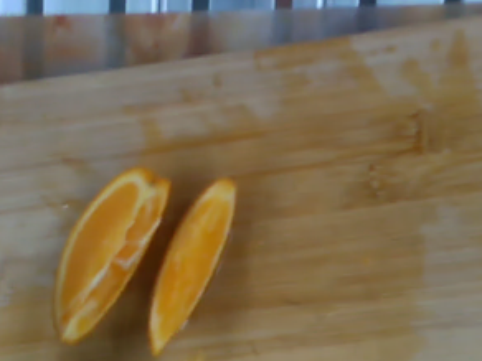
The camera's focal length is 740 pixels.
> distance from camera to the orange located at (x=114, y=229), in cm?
31.9 centimeters
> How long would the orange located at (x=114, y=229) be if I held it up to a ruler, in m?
0.078 meters
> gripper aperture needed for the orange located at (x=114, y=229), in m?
0.033 meters
